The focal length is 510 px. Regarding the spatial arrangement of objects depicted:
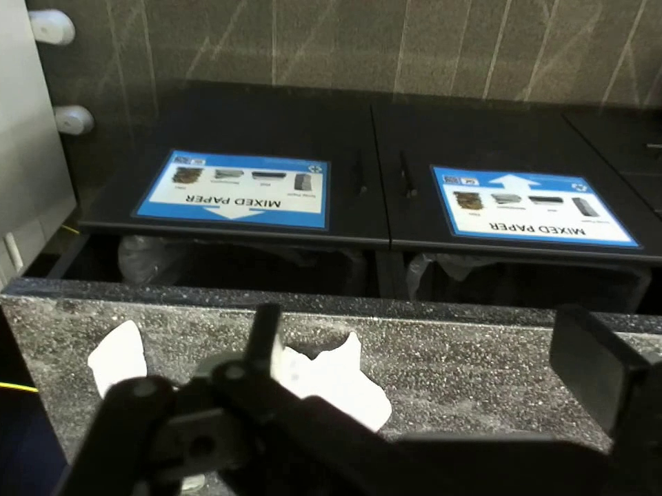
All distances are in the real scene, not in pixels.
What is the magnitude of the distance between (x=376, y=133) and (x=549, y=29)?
0.505m

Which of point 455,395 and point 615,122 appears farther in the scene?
point 615,122

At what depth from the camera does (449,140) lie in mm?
1007

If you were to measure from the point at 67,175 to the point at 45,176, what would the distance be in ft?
0.389

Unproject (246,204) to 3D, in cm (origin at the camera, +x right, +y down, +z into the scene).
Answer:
(-13.0, -6.6, 77.4)

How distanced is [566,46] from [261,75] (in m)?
0.719

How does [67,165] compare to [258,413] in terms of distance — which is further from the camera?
[67,165]

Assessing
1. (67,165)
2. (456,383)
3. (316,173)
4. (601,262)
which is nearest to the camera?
(456,383)

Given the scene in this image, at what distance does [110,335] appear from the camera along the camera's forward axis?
0.595 m

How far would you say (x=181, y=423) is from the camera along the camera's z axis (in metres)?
0.095

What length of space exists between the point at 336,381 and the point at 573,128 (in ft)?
2.702

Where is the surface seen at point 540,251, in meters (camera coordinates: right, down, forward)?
(0.296, 0.006, 0.721)

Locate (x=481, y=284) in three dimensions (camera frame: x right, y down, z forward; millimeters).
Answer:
(233, 57, 786)

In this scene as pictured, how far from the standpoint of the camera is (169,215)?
0.740 metres

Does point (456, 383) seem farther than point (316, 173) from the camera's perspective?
No

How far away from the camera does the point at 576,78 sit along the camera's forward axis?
1.223m

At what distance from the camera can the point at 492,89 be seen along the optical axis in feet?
4.078

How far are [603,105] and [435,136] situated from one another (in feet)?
1.755

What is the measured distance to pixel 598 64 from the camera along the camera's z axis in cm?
120.3

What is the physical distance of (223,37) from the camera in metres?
1.201

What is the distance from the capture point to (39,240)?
126.1 centimetres

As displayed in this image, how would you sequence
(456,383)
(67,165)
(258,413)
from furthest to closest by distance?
(67,165) > (456,383) > (258,413)

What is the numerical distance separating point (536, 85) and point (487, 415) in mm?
898
